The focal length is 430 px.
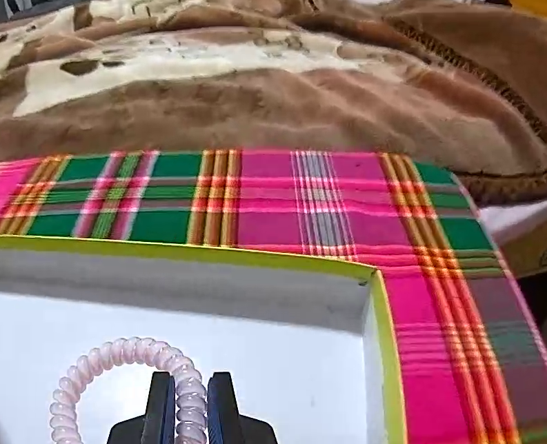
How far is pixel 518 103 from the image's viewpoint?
0.597m

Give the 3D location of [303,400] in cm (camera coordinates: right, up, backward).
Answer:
(1.5, -7.7, -17.4)

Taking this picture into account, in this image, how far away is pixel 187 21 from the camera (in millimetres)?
907

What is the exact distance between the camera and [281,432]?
16.1 centimetres

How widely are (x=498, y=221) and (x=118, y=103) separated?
0.538 metres

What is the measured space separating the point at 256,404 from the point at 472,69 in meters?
0.720

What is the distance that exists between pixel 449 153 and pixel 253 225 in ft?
1.153

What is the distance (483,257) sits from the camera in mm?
261

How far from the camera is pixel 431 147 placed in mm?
502

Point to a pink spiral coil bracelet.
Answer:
(114, 355)

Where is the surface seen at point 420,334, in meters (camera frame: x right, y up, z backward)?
(0.079, -0.056, -0.209)

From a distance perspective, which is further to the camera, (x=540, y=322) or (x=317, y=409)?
(x=540, y=322)

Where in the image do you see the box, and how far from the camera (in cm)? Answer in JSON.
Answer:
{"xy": [387, 341], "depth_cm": 16.9}

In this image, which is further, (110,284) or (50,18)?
(50,18)

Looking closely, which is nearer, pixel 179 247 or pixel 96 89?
pixel 179 247

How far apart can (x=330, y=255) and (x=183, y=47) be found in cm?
65.5

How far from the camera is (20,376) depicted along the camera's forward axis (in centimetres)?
16.7

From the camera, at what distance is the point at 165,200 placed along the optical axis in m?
0.284

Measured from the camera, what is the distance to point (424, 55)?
0.753 m
